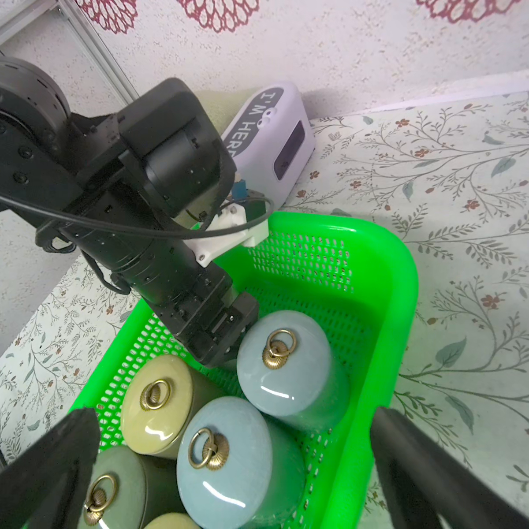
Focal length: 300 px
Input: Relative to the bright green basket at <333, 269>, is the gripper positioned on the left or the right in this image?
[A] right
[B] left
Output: [B] left
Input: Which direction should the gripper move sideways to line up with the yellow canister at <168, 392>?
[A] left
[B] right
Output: [A] left
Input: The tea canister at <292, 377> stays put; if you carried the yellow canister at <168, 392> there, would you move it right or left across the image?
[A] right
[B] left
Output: [A] right
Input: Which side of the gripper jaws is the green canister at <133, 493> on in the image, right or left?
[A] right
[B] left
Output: [B] left
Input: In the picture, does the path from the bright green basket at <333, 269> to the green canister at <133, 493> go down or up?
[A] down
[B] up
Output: [A] down
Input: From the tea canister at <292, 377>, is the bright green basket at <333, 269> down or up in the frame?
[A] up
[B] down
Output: [A] up
